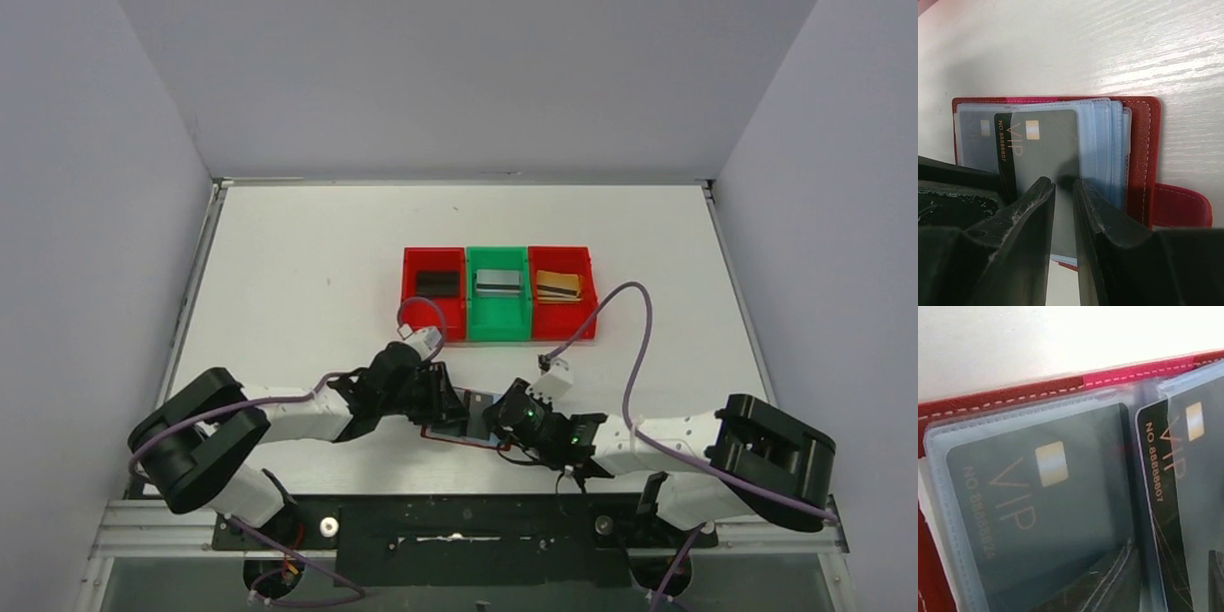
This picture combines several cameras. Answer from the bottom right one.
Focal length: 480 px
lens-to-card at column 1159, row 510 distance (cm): 14.6
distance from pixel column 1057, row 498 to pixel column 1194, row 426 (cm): 5.0
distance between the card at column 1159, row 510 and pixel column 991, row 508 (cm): 5.0
